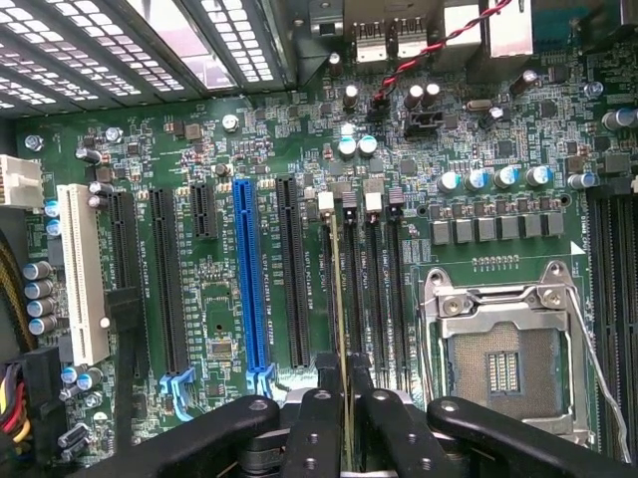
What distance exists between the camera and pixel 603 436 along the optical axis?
18.4 centimetres

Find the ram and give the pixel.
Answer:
[339, 300]

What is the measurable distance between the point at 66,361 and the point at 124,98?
13.4 centimetres

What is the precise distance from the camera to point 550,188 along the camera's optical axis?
184mm

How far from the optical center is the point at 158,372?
197mm

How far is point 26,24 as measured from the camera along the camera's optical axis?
0.388ft

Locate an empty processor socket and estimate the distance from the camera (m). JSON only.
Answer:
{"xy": [503, 363], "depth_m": 0.185}

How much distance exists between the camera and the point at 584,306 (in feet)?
0.605

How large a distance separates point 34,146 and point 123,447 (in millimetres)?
157

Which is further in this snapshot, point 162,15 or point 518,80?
point 162,15

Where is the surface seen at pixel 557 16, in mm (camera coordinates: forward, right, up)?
(171, 106, 100)

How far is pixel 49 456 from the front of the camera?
0.612 feet

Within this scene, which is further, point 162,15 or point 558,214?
point 162,15

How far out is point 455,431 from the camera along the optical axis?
91 millimetres

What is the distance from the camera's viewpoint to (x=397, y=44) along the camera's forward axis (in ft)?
0.565

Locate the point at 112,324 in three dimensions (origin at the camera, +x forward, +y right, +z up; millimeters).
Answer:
(173, -91, -36)

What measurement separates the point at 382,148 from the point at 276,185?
5.3 centimetres

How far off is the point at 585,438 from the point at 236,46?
0.230 metres
